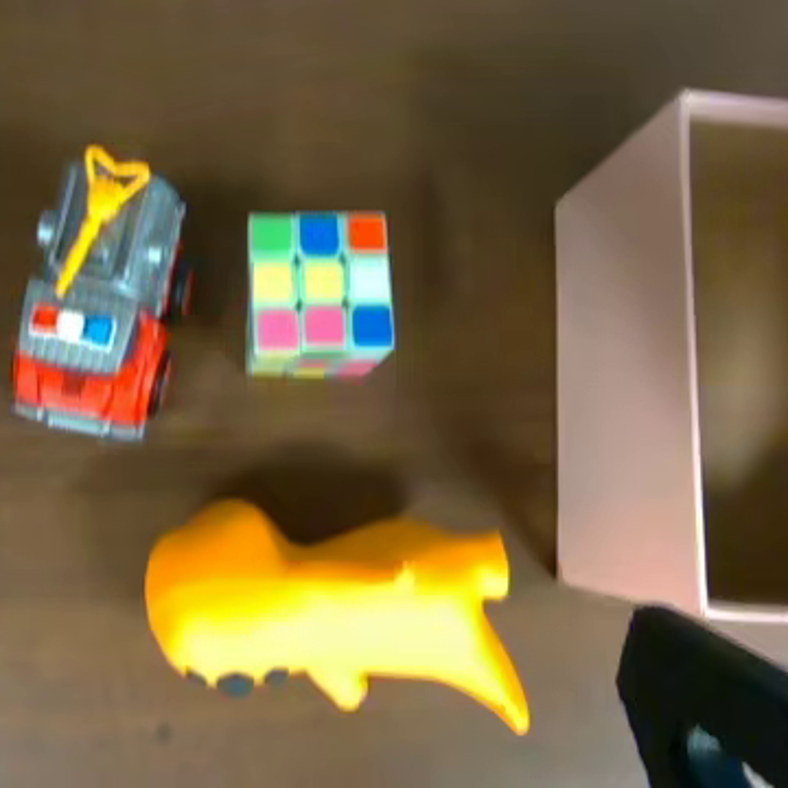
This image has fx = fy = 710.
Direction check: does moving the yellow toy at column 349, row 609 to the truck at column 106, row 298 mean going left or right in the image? left
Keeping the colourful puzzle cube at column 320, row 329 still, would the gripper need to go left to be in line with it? no
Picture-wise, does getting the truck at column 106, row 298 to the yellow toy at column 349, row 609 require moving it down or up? down
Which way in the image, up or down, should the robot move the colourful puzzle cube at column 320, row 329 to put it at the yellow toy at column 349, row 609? down
